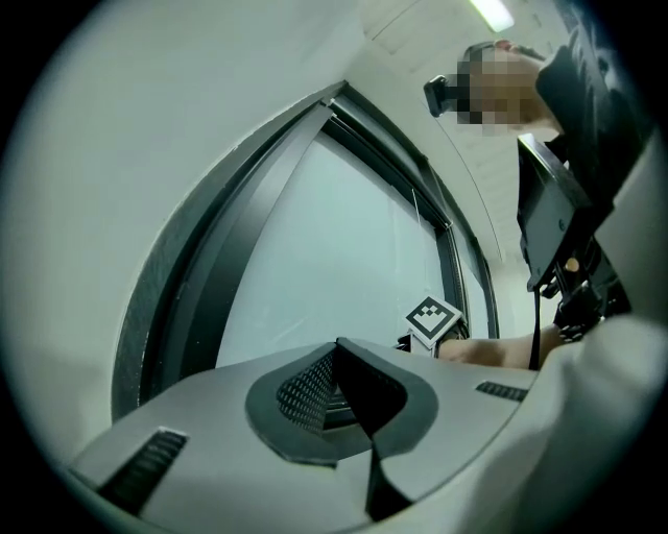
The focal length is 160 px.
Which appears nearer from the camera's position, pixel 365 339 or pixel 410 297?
pixel 365 339

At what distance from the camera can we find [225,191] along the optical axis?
0.161 meters

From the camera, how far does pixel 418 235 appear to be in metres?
0.653

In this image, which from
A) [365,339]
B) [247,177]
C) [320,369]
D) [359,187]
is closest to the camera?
[320,369]

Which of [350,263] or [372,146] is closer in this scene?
[350,263]

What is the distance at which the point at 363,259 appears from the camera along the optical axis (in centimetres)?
39.3

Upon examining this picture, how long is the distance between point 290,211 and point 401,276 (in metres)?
0.376

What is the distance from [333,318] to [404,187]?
63.3 centimetres

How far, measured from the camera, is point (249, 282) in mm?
225

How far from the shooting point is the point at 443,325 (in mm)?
176

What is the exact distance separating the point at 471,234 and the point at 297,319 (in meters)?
2.964

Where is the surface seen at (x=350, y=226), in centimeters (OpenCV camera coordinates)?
(3.7, -10.2, 39.6)

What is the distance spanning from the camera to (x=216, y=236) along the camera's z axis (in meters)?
0.154

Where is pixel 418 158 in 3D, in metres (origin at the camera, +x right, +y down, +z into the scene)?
(0.831, -1.099, 1.304)

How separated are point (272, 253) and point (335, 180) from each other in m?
0.293

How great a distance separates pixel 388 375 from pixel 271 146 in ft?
1.142

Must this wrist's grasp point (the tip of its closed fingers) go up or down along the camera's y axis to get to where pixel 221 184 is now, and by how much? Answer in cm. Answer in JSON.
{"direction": "up", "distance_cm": 15.2}

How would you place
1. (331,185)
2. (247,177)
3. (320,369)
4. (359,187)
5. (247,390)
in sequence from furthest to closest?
(359,187)
(331,185)
(247,177)
(320,369)
(247,390)

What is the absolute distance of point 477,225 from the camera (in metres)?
1.899

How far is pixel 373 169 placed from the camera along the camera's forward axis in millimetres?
572

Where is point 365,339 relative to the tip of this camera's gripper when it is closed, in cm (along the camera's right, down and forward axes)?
(5.8, 10.9, 21.6)

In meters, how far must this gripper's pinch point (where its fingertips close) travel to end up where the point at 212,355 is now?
0.137

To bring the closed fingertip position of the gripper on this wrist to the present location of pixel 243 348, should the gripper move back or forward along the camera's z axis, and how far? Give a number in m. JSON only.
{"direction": "forward", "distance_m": 0.082}

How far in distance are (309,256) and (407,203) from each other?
61.5 cm

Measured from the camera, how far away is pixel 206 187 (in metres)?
0.140

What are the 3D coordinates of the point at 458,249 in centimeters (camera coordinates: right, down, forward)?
(67.4, -9.0, 73.5)

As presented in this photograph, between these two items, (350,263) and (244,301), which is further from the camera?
(350,263)
